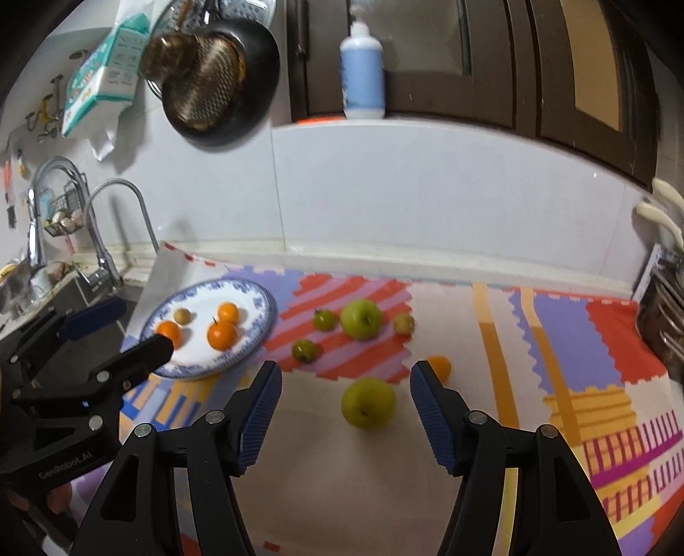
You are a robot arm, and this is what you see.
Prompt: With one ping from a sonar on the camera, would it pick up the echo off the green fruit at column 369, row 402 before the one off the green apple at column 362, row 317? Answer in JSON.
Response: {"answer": "yes"}

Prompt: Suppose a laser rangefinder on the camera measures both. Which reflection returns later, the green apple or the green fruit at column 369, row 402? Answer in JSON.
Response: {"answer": "the green apple"}

